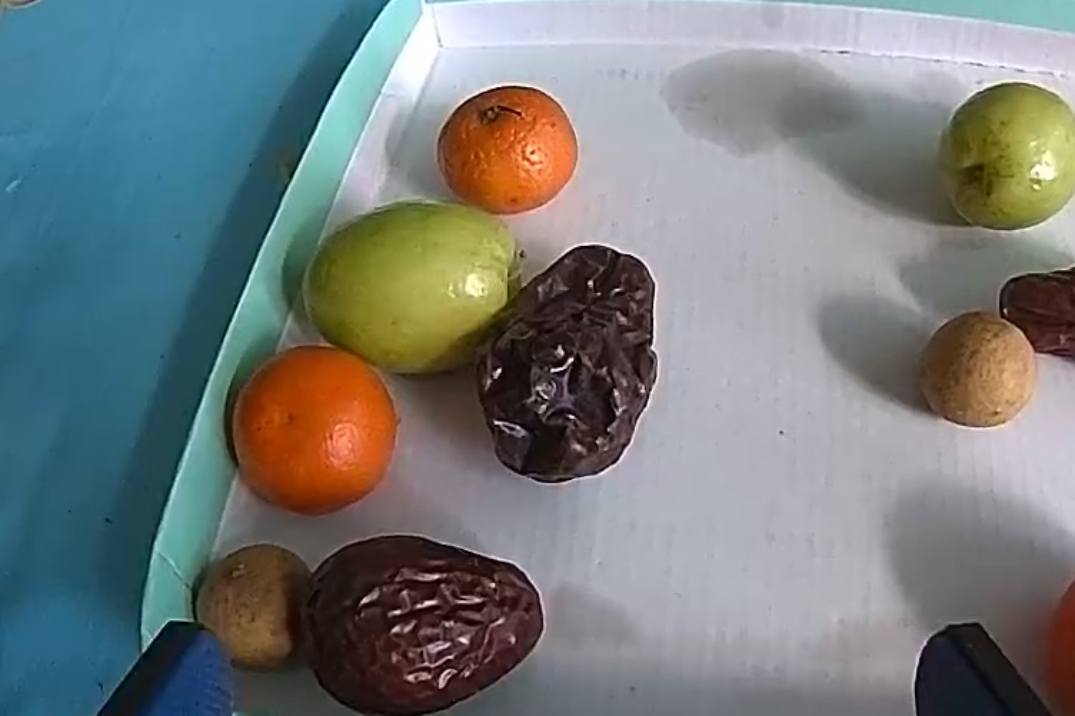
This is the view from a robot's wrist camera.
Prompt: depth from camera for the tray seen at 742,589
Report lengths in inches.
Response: The tray seen at 742,589 sits about 6.9 inches away.

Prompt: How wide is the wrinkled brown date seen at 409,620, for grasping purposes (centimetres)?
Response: Probably around 4.5 centimetres.

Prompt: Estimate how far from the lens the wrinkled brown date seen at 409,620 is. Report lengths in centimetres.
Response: That's 15.0 centimetres.

